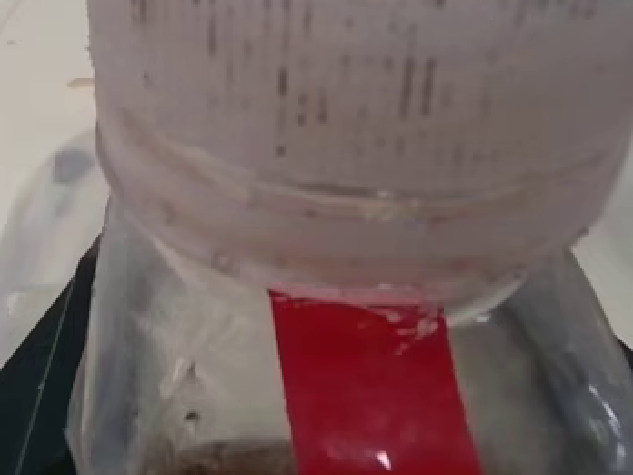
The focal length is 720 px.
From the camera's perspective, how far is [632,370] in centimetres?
7.6

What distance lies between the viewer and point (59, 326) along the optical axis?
0.235 feet

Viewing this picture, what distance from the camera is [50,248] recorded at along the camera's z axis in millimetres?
272

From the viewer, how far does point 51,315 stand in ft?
0.24
